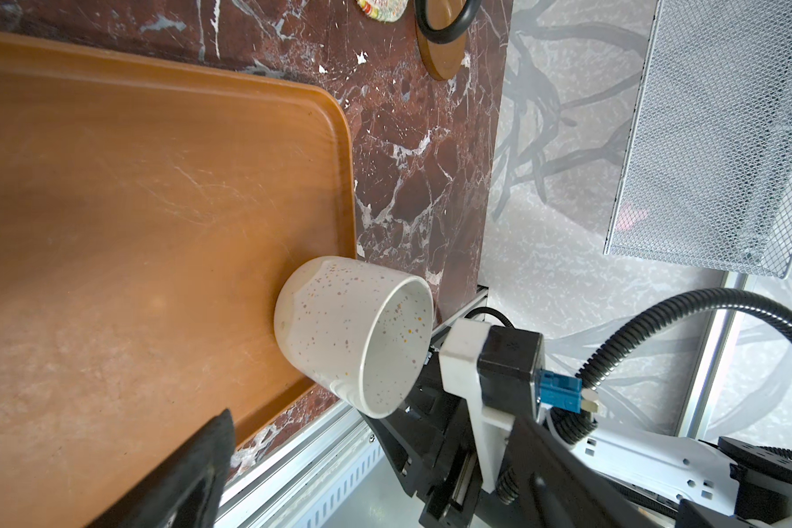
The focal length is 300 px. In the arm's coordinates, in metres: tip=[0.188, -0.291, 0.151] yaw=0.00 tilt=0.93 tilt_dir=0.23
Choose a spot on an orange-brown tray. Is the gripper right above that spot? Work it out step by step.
Orange-brown tray: pixel (131, 204)
Where the gripper would land: (178, 313)
Error right in the image ~ -0.011 m
Error up in the image ~ 0.060 m
Image right, in the arm's axes = (cos(yaw), sin(yaw)) = (cos(0.00), sin(0.00)) = (1.000, 0.000)
Image up, in the arm's axes = (-sin(yaw), cos(yaw)) = (0.000, 1.000)
Move = error right * image right + error up * image up = -0.011 * (1.000, 0.000) + 0.060 * (0.000, 1.000) = (-0.011, 0.060) m
Goal = tip + move = (0.188, -0.291) + (-0.011, 0.060) = (0.177, -0.231) m
Length of the move = sqrt((-0.011)**2 + 0.060**2) = 0.061 m
Lined up (within 0.02 m)? 0.061 >= 0.02, so no
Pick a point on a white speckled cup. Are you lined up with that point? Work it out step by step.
White speckled cup: pixel (338, 328)
Where the gripper would land: (178, 313)
Error right in the image ~ 0.052 m
Error up in the image ~ -0.006 m
Image right, in the arm's axes = (cos(yaw), sin(yaw)) = (cos(0.00), sin(0.00)) = (1.000, 0.000)
Image up, in the arm's axes = (-sin(yaw), cos(yaw)) = (0.000, 1.000)
Move = error right * image right + error up * image up = 0.052 * (1.000, 0.000) + (-0.006) * (0.000, 1.000) = (0.052, -0.006) m
Goal = tip + move = (0.188, -0.291) + (0.052, -0.006) = (0.240, -0.297) m
Length of the move = sqrt(0.052**2 + (-0.006)**2) = 0.052 m
Lined up (within 0.02 m)? 0.052 >= 0.02, so no
